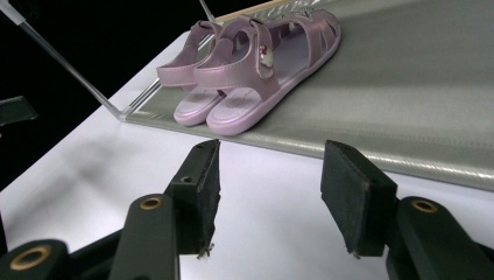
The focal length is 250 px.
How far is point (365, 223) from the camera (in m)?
0.071
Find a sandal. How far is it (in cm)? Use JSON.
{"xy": [294, 42], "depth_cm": 27.2}
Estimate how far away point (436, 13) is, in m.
0.210
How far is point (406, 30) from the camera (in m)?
0.214
